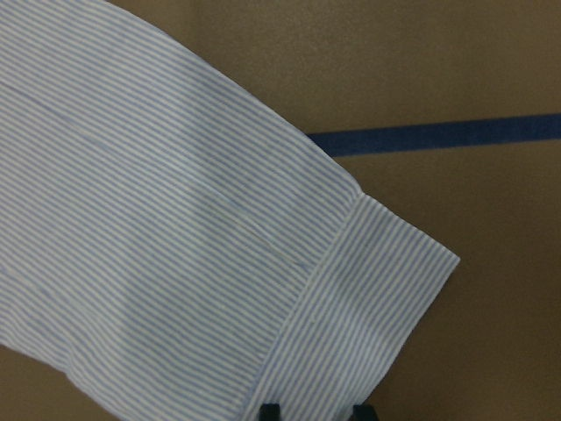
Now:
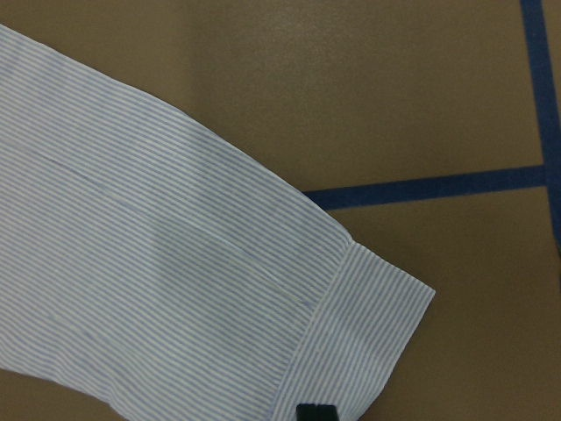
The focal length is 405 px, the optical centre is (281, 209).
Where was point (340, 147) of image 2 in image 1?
[352, 81]
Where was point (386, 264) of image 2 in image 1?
[400, 222]
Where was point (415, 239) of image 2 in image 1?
[438, 195]
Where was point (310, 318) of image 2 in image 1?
[306, 283]
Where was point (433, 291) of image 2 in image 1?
[457, 258]
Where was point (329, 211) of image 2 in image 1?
[335, 157]
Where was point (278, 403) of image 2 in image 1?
[262, 379]
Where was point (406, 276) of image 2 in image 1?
[424, 238]
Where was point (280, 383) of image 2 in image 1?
[265, 357]
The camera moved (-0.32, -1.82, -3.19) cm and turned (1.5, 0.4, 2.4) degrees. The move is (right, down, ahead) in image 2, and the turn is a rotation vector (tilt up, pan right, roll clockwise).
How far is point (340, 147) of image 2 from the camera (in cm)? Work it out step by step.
Match in image 1: (352, 81)
Lens distortion: small
Without the rotation = (352, 81) rotated by (-1.5, -0.4, -2.4) degrees = (343, 90)
Shift in y = 90 - 147 = -57 px
Pixels from centre = 90 - 209 = -119 px
Depth = (focal length × move down - pixels from centre × move ahead) / shift = (405 × (-1.82) - (-119) × (-3.19)) / (-57) = (-737.1 - 379.61) / (-57) = -1116.71 / (-57) = 19.6 cm
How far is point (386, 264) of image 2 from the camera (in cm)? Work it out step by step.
Match in image 1: (400, 222)
Lens distortion: small
Without the rotation = (400, 222) rotated by (-1.5, -0.4, -2.4) degrees = (398, 228)
Shift in y = 228 - 264 = -36 px
Pixels from centre = 228 - 209 = 19 px
Depth = (focal length × move down - pixels from centre × move ahead) / shift = (405 × (-1.82) - 19 × (-3.19)) / (-36) = (-737.1 - (-60.61)) / (-36) = -676.49 / (-36) = 18.8 cm
